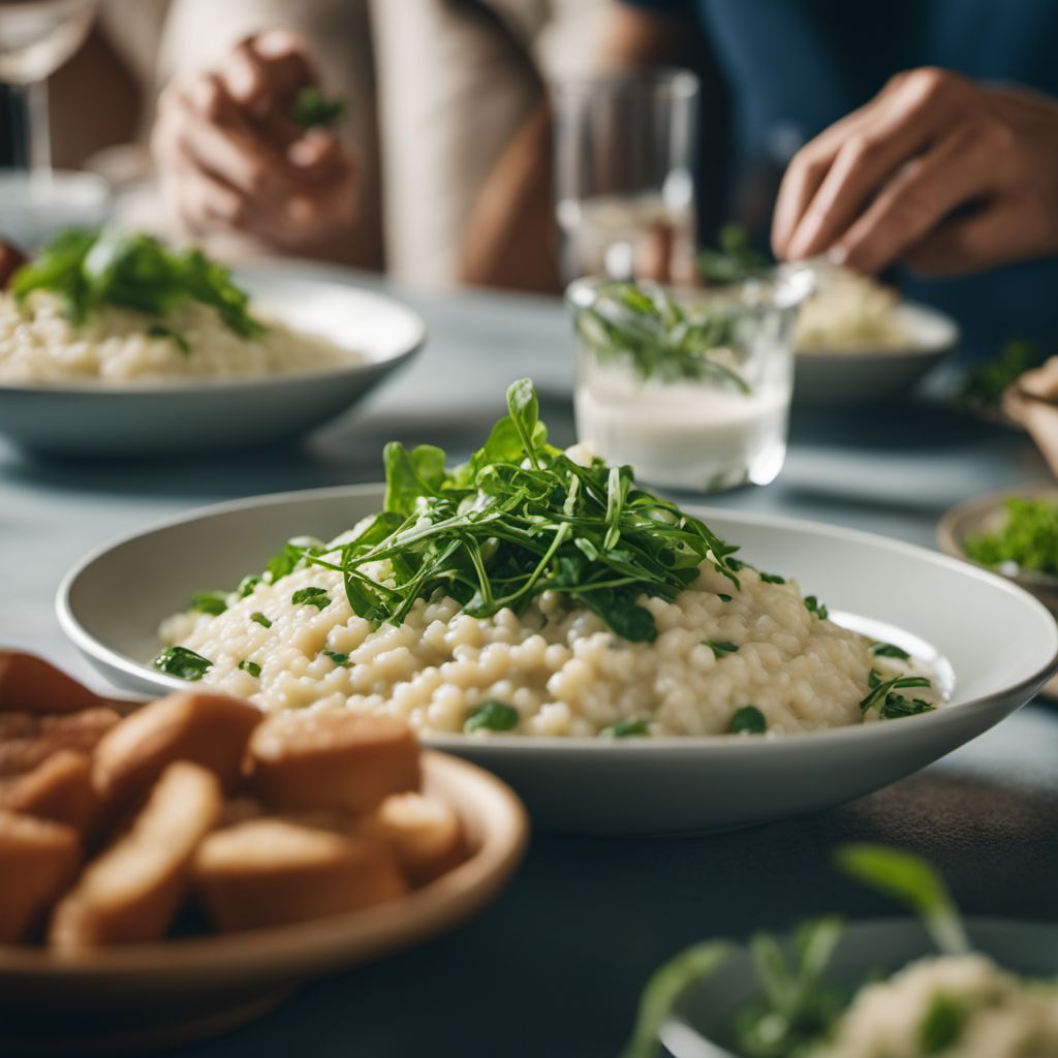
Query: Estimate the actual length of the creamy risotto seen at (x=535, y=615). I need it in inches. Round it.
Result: ~8 inches
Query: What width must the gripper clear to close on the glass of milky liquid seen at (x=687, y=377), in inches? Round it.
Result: ~3 inches
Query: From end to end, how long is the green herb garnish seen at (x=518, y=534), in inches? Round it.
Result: ~5 inches
